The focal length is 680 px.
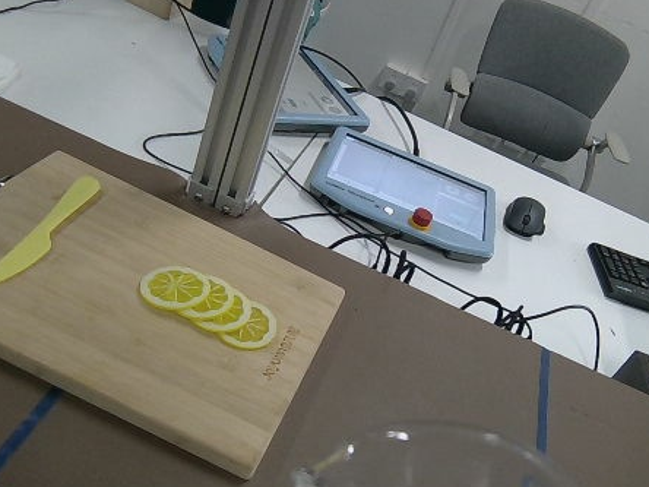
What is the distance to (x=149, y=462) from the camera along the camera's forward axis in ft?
1.62

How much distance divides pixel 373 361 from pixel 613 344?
0.51 m

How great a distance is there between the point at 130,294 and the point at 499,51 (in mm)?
1780

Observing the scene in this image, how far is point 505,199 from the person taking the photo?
122.2cm

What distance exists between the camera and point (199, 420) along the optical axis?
51.5 centimetres

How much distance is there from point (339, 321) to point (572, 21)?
1.70 metres

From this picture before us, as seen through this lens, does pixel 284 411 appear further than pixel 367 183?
No

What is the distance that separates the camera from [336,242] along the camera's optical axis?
0.93 meters

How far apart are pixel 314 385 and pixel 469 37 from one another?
2130 mm

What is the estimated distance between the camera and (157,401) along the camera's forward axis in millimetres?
516

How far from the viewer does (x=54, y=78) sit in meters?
1.04

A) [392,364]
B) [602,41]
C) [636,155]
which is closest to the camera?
[392,364]

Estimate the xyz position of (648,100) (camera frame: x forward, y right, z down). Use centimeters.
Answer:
(242.0, 118.5, -52.6)

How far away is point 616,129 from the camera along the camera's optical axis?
2.51m

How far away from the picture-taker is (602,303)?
105.8cm

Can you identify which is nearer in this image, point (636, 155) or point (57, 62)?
point (57, 62)

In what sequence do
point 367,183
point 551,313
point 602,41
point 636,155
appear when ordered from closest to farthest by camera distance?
point 551,313 < point 367,183 < point 602,41 < point 636,155

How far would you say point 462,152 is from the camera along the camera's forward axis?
1314 millimetres

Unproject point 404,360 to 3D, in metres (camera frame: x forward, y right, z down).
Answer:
(0.660, 0.078, 0.115)

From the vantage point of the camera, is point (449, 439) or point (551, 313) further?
point (551, 313)

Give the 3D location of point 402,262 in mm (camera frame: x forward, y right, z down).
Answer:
(901, 105, 26)

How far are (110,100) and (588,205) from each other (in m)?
0.91

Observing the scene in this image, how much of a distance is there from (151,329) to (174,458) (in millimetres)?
114
